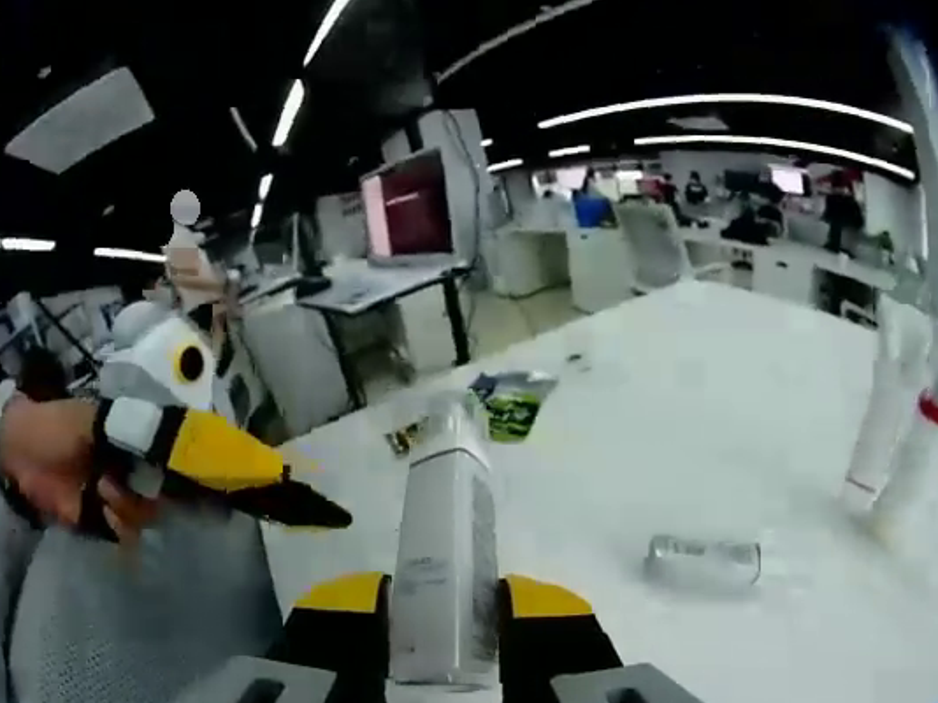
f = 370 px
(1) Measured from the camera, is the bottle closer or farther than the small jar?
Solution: closer
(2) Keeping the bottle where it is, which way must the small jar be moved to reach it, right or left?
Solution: left
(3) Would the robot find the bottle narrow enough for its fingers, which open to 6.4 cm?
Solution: Yes
